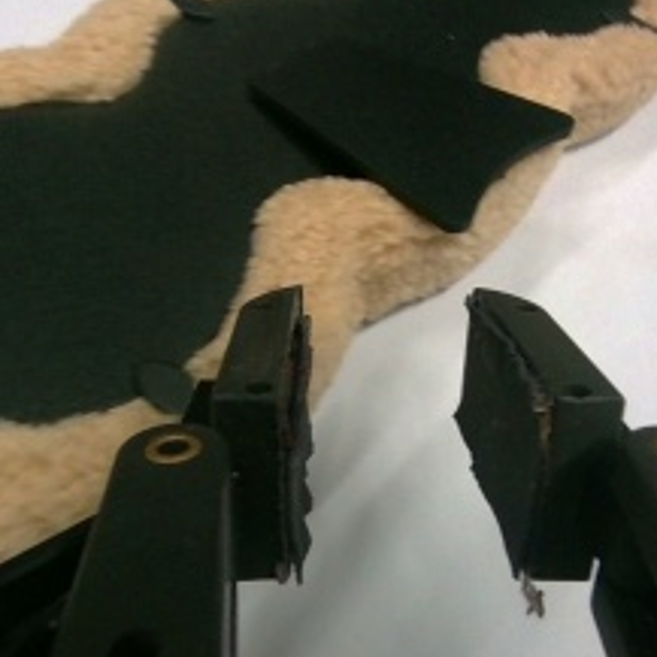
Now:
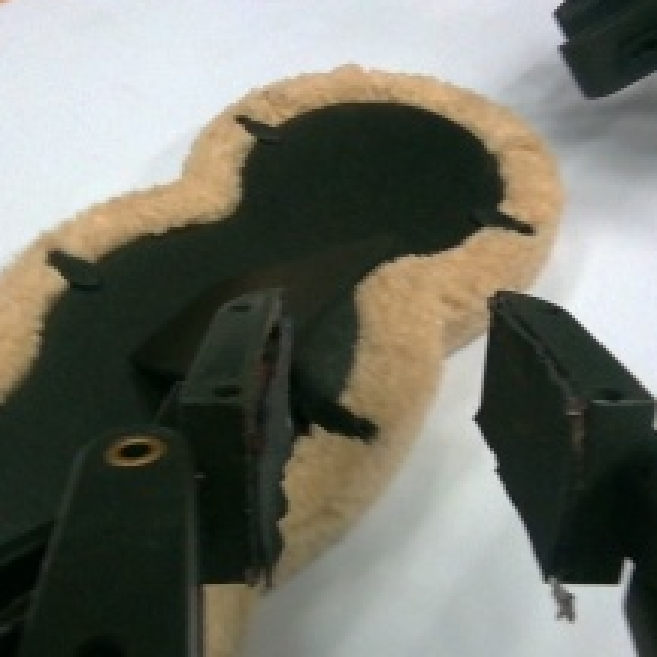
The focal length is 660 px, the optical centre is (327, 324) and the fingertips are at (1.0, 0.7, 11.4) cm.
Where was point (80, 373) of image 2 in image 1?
[192, 88]
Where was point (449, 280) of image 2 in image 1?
[581, 58]
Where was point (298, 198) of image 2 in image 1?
out of view
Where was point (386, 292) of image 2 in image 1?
[514, 58]
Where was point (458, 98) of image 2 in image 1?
out of view
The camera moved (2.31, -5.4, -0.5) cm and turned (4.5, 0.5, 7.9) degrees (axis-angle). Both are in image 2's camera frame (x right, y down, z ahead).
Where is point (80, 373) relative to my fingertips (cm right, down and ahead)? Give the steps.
In image 1: (192, 88)
Lens distortion: small
Without the rotation = (192, 88) rotated by (-4.5, -0.5, -7.9) degrees = (162, 165)
Shift in y = 165 - 373 = -208 px
Pixels from centre = 165 - 324 = -159 px
Depth = (focal length · move down - pixels from centre · move ahead) / shift = (660 · (-5.4) - (-159) · (-0.5)) / (-208) = (-3564 - 79.5) / (-208) = -3643.5 / (-208) = 17.5 cm
Right of the camera = (x - centre x) · depth / focal length = (80 - 327) · 17.5 / 660 = -6.5 cm
Down from the camera = (y - centre y) · depth / focal length = (373 - 324) · 17.5 / 660 = 1.3 cm
From the fingertips = (right, down, depth) - fingertips = (-6.5, 1.3, 17.5) - (1.0, 0.7, 11.4) = (-7.5, 0.6, 6.1) cm
If I closed now, would that point be between the fingertips? no
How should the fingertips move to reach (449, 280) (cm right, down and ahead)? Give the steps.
In image 1: (581, 58)
Lens distortion: small
Without the rotation = (581, 58) rotated by (-4.5, -0.5, -7.9) degrees = (533, 87)
Shift in y = 87 - 280 = -193 px
Pixels from centre = 87 - 324 = -237 px
Depth = (focal length · move down - pixels from centre · move ahead) / shift = (660 · (-5.4) - (-237) · (-0.5)) / (-193) = (-3564 - 118.5) / (-193) = -3682.5 / (-193) = 19.1 cm
Right of the camera = (x - centre x) · depth / focal length = (449 - 327) · 19.1 / 660 = 3.5 cm
Down from the camera = (y - centre y) · depth / focal length = (280 - 324) · 19.1 / 660 = -1.3 cm
From the fingertips = (right, down, depth) - fingertips = (3.5, -1.3, 19.1) - (1.0, 0.7, 11.4) = (2.5, -2.0, 7.7) cm
If I closed now, would that point be between the fingertips? no
